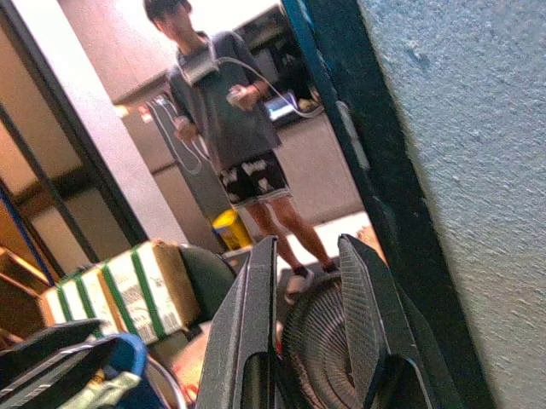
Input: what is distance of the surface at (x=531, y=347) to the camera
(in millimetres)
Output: 231 mm.
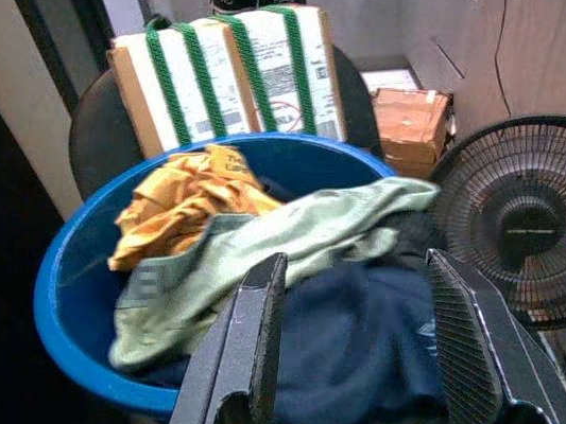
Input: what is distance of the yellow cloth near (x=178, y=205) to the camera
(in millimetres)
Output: 408 mm.
